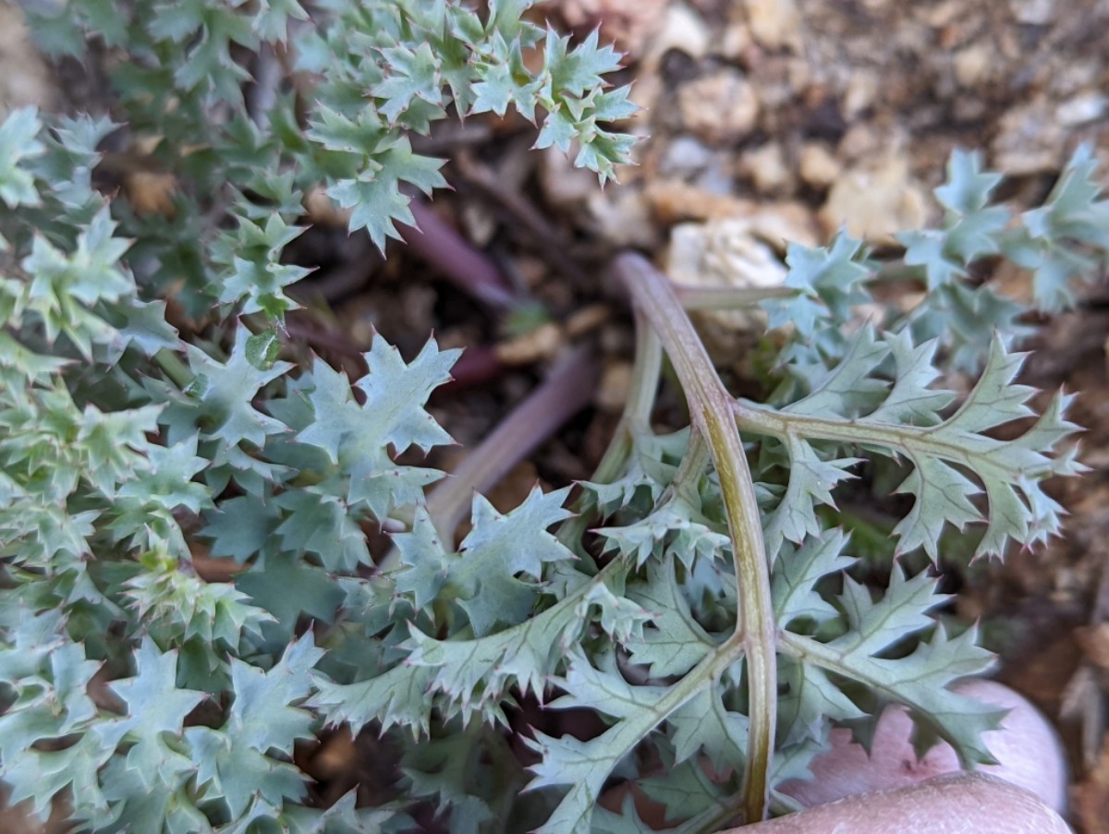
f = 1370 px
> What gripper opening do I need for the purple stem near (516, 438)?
0.5 centimetres.
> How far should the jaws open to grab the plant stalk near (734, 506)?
0.3 centimetres.
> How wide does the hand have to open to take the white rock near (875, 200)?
1.3 centimetres.
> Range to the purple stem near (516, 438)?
15.7 centimetres.
